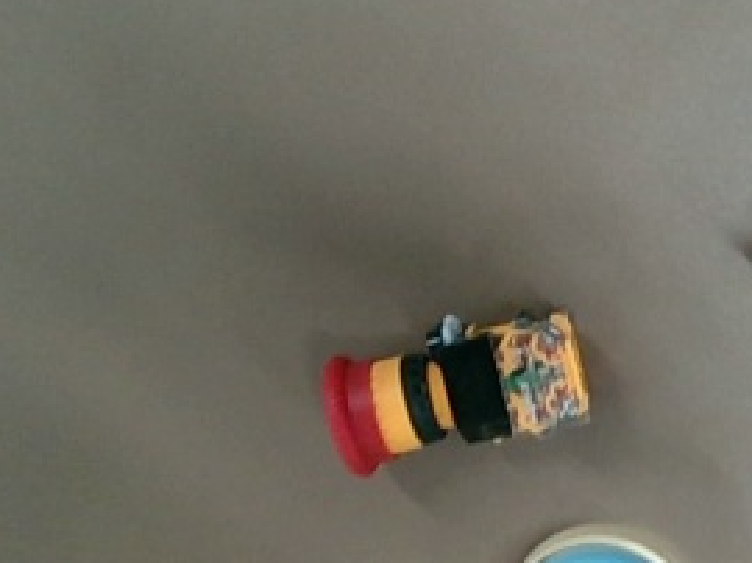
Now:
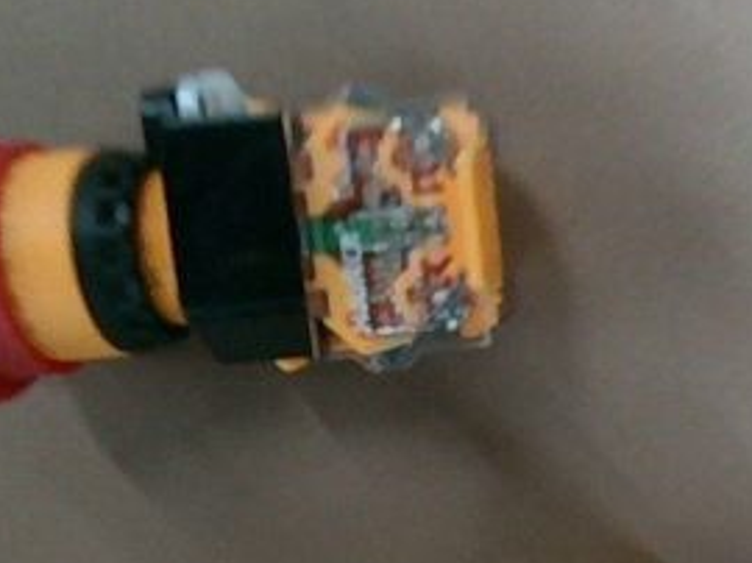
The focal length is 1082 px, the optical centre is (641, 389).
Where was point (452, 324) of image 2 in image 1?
[572, 414]
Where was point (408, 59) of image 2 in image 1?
[527, 286]
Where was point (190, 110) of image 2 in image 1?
[448, 338]
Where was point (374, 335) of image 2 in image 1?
[539, 424]
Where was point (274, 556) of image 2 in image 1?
[492, 529]
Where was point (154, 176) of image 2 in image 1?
[433, 367]
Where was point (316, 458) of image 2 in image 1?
[507, 479]
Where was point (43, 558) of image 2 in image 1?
[379, 546]
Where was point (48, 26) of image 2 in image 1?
[355, 294]
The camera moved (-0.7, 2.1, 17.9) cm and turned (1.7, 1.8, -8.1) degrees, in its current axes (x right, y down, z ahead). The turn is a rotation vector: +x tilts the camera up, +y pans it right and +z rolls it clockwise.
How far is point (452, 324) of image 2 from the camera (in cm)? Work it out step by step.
Same point in image 1: (572, 414)
Lens distortion: small
Without the rotation = (572, 414) rotated by (-1.7, -1.8, 8.1) degrees = (533, 434)
Parallax in y = 434 - 324 = 110 px
Pixels from centre = 434 - 389 = 45 px
Depth = (focal length × move down - pixels from centre × move ahead) / parallax = (1082 × 2.1 - 45 × 17.9) / 110 = (2272.2 - 805.5) / 110 = 1466.7 / 110 = 13.3 cm
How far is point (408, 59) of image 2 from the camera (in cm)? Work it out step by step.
Same point in image 1: (527, 286)
Lens distortion: small
Without the rotation = (527, 286) rotated by (-1.7, -1.8, 8.1) degrees = (506, 300)
Parallax in y = 300 - 59 = 241 px
Pixels from centre = 300 - 389 = -89 px
Depth = (focal length × move down - pixels from centre × move ahead) / parallax = (1082 × 2.1 - (-89) × 17.9) / 241 = (2272.2 - (-1593.1)) / 241 = 3865.3 / 241 = 16.0 cm
